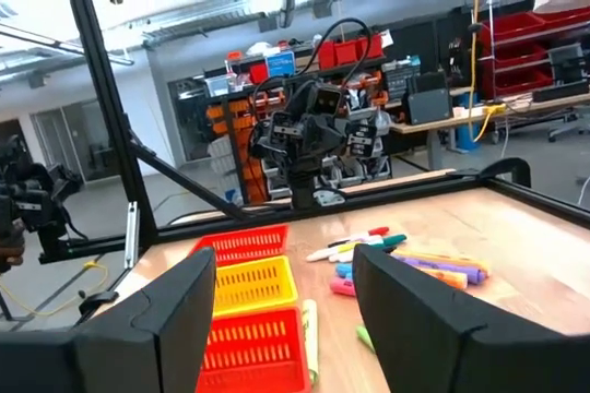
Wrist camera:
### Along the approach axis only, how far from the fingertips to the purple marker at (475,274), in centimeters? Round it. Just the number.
26

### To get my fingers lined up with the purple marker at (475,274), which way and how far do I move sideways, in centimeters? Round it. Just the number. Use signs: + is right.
25

